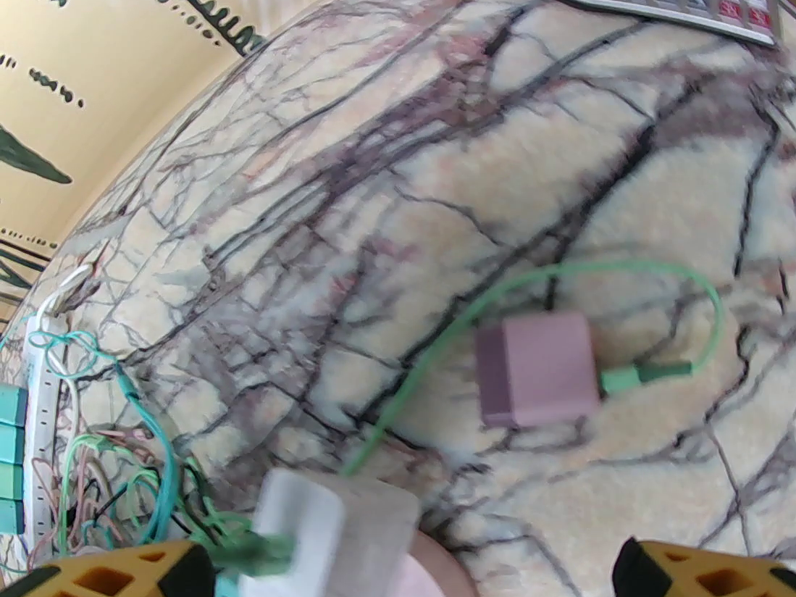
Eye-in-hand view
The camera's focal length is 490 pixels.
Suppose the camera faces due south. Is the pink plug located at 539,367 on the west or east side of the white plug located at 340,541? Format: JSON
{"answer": "west"}

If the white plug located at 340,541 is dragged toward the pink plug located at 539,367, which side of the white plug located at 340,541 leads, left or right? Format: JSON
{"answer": "right"}

